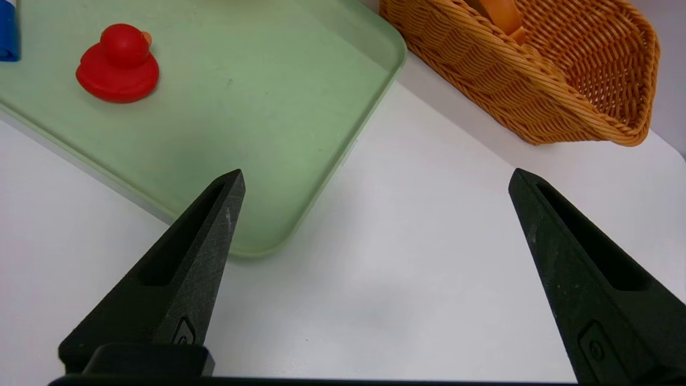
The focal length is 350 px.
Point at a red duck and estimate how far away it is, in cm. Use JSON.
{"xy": [118, 64], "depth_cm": 22.2}
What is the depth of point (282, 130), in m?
0.28
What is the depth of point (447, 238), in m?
0.30
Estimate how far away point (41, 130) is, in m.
0.21
